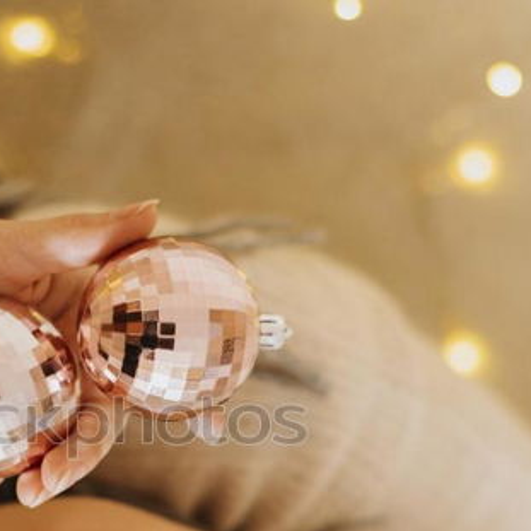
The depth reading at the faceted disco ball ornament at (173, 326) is 0.491 metres.
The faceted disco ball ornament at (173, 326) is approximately 0.059 metres in width.
